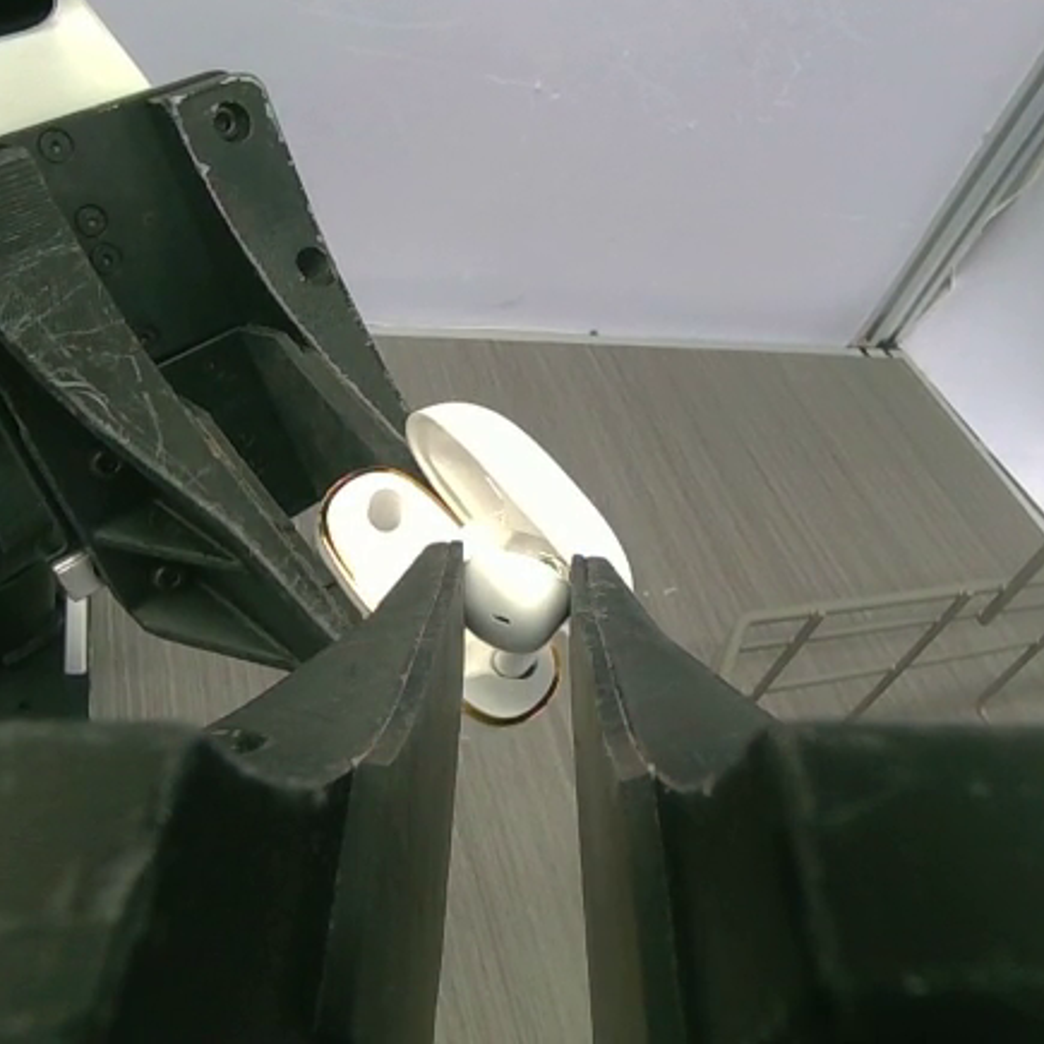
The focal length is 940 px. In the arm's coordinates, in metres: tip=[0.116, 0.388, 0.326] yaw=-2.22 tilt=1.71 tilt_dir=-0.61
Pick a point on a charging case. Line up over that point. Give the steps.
Charging case: pixel (493, 481)
Spot straight below the gripper: (514, 580)
Offset right in the image ≈ -0.005 m
Offset up in the image ≈ 0.019 m
Image right, in the arm's axes = (cos(yaw), sin(yaw)) = (cos(-2.22), sin(-2.22)) = (-0.605, -0.797)
Image up, in the arm's axes = (-sin(yaw), cos(yaw)) = (0.797, -0.605)
Move = offset right × image right + offset up × image up = -0.005 × (-0.605, -0.797) + 0.019 × (0.797, -0.605) = (0.018, -0.008) m
Target = tip + move = (0.116, 0.388) + (0.018, -0.008) = (0.134, 0.380) m
Length of the move = √(0.018² + (-0.008)²) = 0.01970 m
Already lined up (within 0.02 m)? 0.01970 < 0.02, so yes
